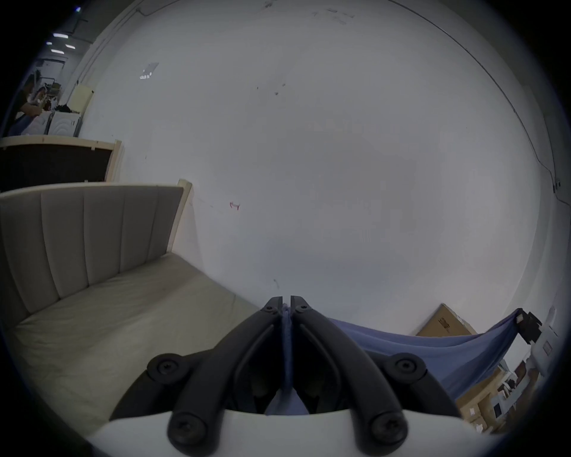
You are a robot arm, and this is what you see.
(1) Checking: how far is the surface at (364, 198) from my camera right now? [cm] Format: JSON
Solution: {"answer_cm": 63.3}
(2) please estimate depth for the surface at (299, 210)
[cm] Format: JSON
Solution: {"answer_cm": 67.7}
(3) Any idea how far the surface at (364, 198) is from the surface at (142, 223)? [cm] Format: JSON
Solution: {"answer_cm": 89.6}
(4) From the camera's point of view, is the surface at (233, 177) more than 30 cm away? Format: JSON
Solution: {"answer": true}
